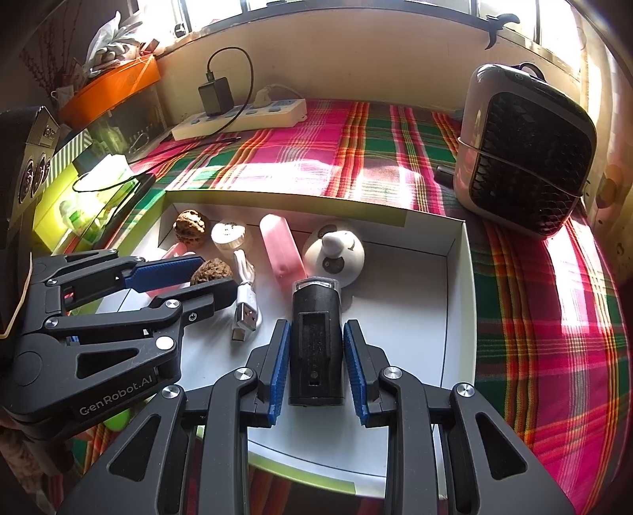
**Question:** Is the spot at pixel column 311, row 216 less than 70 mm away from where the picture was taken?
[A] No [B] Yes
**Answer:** A

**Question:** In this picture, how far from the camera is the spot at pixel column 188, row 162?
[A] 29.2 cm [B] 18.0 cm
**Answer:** A

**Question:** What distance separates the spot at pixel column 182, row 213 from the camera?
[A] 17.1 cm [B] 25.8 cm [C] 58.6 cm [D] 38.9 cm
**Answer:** A

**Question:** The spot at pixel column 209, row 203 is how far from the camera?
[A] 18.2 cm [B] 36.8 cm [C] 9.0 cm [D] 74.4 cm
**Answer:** A

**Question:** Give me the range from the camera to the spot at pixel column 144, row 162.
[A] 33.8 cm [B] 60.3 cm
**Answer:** A

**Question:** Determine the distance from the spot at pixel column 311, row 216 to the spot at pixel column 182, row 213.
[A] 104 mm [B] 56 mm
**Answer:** A

